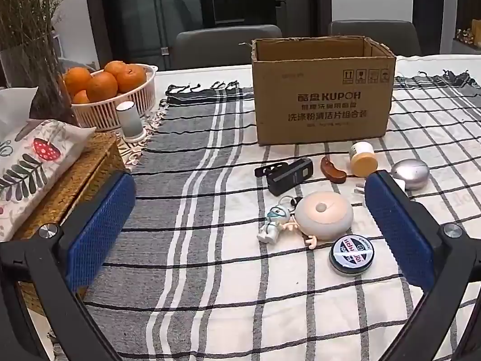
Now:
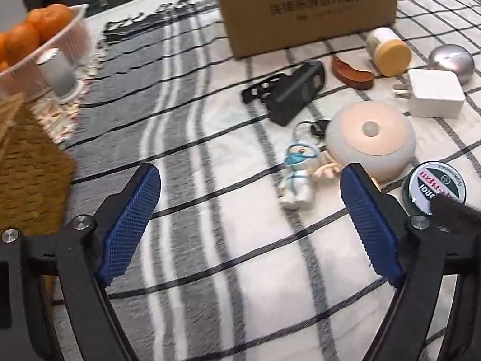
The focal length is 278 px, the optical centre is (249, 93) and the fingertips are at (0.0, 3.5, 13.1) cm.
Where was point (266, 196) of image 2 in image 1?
[252, 232]
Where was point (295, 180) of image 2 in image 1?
[268, 226]
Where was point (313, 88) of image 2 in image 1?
[301, 176]
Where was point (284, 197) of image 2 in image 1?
[260, 234]
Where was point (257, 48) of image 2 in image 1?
[275, 140]
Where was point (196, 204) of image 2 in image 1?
[210, 228]
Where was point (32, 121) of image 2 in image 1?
[117, 153]
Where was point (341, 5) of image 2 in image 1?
[340, 119]
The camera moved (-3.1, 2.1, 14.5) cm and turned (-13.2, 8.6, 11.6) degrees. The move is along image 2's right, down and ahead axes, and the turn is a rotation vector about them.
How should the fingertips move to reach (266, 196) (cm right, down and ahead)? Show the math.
Same point in image 1: (252, 232)
Lens distortion: too large to triangulate
Depth: about 19.1 cm
Right of the camera: about 1.2 cm
Down from the camera: about 7.4 cm
From the fingertips = (right, down, depth) - fingertips = (1.2, 7.4, 19.1) - (0.0, 3.5, 13.1) = (1.2, 3.9, 6.0) cm
If I closed now, would that point be between the fingertips? no
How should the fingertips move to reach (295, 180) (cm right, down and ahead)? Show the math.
Same point in image 1: (268, 226)
Lens distortion: too large to triangulate
Depth: about 17.8 cm
Right of the camera: about 3.0 cm
Down from the camera: about 5.8 cm
From the fingertips = (right, down, depth) - fingertips = (3.0, 5.8, 17.8) - (0.0, 3.5, 13.1) = (3.0, 2.3, 4.7) cm
If I closed now, would that point be between the fingertips? no
